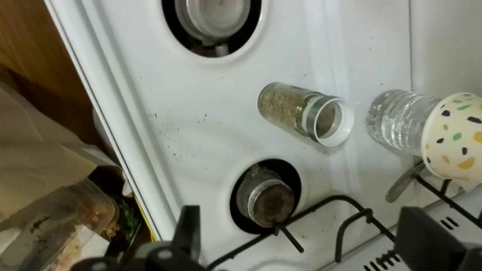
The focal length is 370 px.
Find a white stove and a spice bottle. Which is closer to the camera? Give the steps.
White stove: pixel (215, 100), depth ~ 38.2 cm
Spice bottle: pixel (300, 110), depth ~ 34.1 cm
Comparison: 34.1 < 38.2
Closer: spice bottle
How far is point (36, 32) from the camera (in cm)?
86.6
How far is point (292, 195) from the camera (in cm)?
44.3
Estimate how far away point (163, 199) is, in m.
0.380
